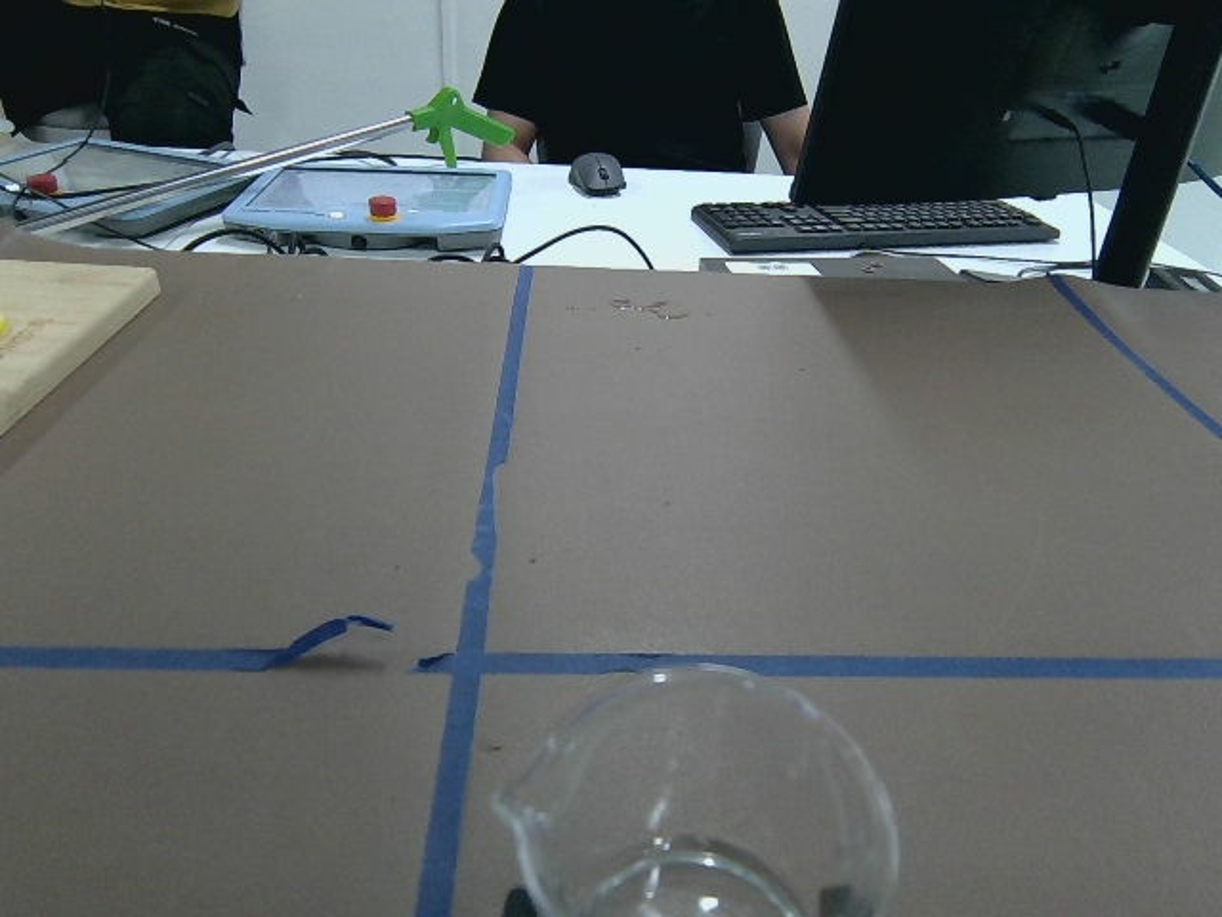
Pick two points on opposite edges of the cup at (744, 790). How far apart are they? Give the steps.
Real size: about 12.2 cm
Opposite edges: (497, 790), (884, 790)
Size in pixels = 884 - 497 = 387 px
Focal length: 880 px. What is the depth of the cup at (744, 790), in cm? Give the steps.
Distance from the camera = focal length * real size / size in pixels = 880 * 12.2 / 387 = 27.7 cm
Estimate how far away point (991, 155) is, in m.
0.731
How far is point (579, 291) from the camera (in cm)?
61.5
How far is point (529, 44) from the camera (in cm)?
146.9
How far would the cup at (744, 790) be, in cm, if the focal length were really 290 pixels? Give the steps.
Distance from the camera = focal length * real size / size in pixels = 290 * 12.2 / 387 = 9.1 cm
